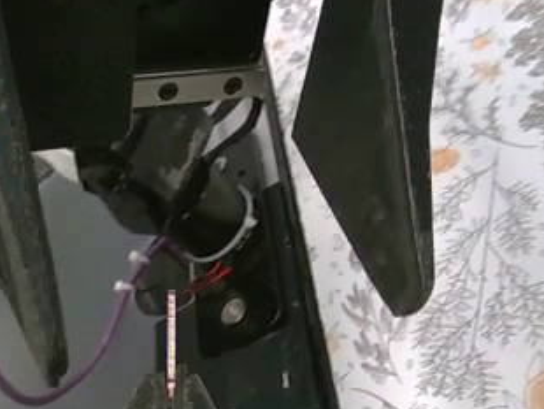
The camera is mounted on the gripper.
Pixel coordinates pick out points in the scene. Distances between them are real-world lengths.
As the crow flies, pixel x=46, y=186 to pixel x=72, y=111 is 0.622 m.
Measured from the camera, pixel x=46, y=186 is 0.771 m away.
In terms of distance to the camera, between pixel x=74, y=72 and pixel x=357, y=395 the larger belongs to pixel x=357, y=395.
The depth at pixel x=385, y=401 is 0.374 m.
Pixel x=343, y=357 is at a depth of 0.406 m.
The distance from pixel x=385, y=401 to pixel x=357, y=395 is 0.018 m.
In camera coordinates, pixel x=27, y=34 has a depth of 0.165 m.
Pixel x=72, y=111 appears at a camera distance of 0.184 m.
